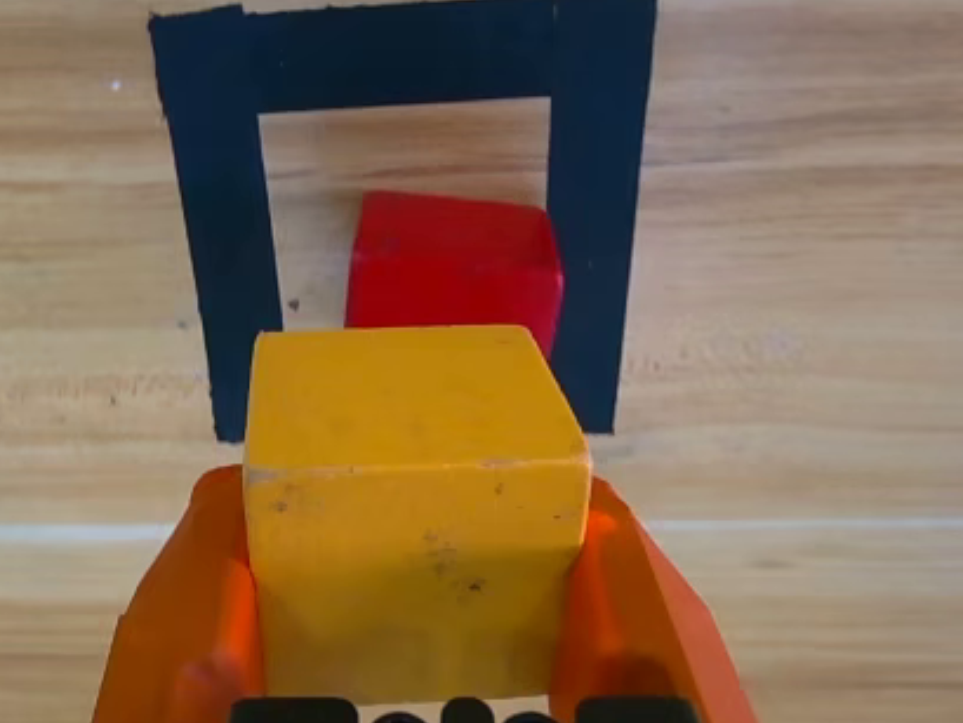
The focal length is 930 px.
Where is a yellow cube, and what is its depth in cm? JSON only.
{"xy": [415, 505], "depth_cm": 11.9}
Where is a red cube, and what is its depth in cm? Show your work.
Location: (455, 269)
Opposite edges: (351, 253), (564, 283)
Apparent span = sqrt((564 - 351)^2 + (283 - 253)^2) = 215 px
Physical span: about 4.0 cm
Depth = focal length * physical span / apparent span = 930 * 4.0 / 215 = 17.3 cm
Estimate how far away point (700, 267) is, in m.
0.209
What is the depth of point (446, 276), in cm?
17.2
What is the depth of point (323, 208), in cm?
20.8
